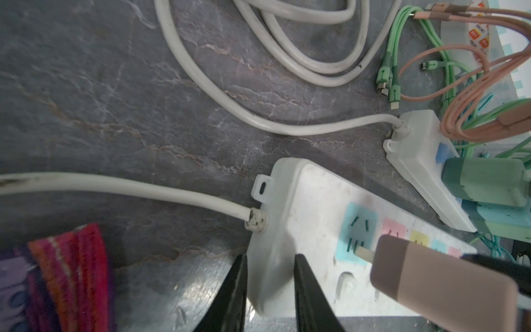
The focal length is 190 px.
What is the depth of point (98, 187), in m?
0.078
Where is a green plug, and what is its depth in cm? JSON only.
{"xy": [485, 180], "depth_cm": 15.5}
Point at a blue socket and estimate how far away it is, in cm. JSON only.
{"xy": [358, 227], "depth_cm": 12.1}
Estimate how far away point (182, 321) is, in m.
0.099
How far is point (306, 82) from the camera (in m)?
0.135
